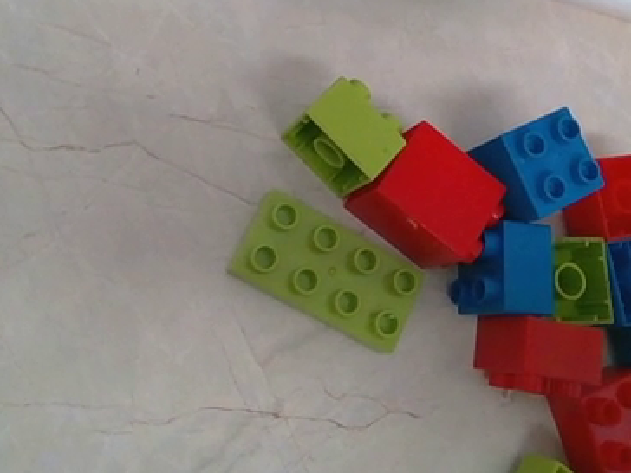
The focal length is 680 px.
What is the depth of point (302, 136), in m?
0.243
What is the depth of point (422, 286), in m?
0.252
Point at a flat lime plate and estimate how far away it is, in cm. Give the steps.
Pixel: (325, 269)
Opposite edges: (248, 228), (409, 313)
Apparent size = √((409 - 248)² + (313 - 228)²) = 182 px
True size ≈ 6.3 cm
Distance = focal length · true size / apparent size = 680 · 6.3 / 182 = 23.5 cm
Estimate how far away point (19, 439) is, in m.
0.202
